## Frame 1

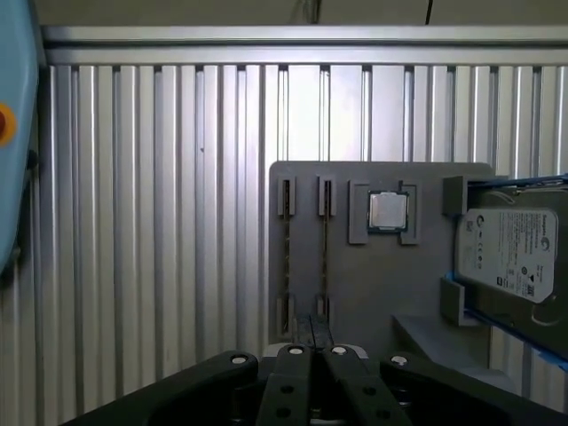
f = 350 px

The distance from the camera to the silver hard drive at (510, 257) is 24.2 cm.
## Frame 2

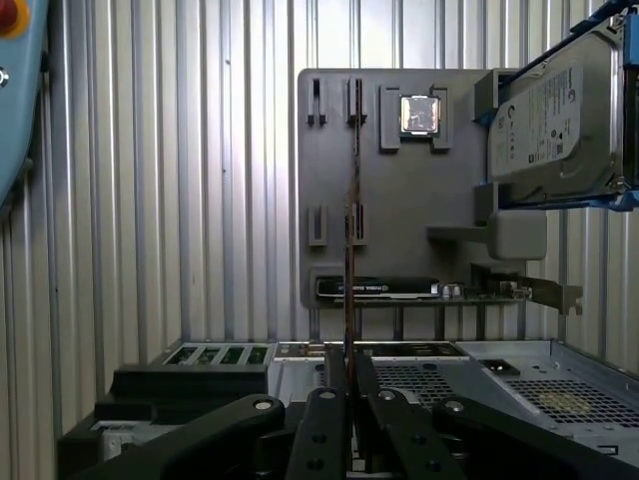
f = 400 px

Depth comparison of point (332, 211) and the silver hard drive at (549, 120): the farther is point (332, 211).
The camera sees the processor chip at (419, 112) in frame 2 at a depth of 34.2 cm.
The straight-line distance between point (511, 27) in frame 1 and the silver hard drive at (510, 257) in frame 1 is 22.3 cm.
